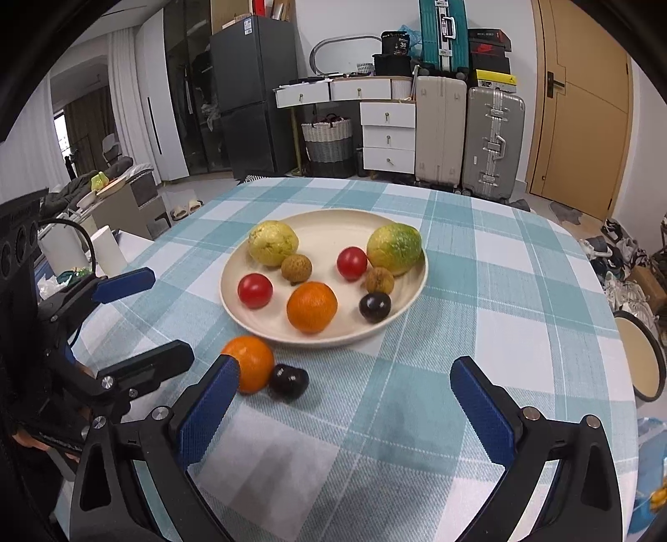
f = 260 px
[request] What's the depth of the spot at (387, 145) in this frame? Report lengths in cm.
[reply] 156.6cm
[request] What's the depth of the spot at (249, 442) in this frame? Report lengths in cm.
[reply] 14.6cm
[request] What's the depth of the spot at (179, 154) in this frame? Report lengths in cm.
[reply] 225.6cm
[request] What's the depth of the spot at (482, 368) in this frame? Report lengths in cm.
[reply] 17.6cm
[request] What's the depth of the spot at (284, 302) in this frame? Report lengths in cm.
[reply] 24.0cm
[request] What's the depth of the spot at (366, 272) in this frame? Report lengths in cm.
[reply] 26.0cm
